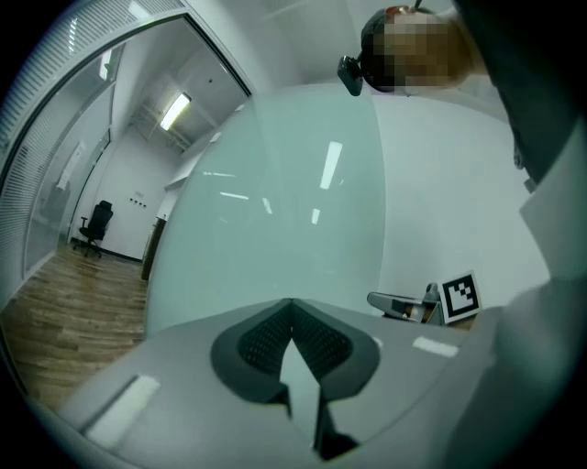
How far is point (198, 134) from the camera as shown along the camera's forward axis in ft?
7.65

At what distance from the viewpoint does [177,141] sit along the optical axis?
7.470ft

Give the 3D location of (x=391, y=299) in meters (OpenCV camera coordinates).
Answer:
(0.191, 0.134, 0.221)

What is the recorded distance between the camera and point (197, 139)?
241.8cm

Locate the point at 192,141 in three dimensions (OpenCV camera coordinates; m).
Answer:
(-2.371, -2.129, 2.500)

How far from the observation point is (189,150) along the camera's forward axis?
2434mm

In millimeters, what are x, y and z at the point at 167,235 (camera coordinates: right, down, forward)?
(-579, 20, 513)

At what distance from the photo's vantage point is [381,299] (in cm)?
23.9

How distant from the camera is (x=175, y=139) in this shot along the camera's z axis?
2229 mm

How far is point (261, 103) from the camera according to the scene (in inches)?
27.84

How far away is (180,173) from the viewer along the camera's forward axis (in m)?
2.17

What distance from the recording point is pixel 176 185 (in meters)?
2.29
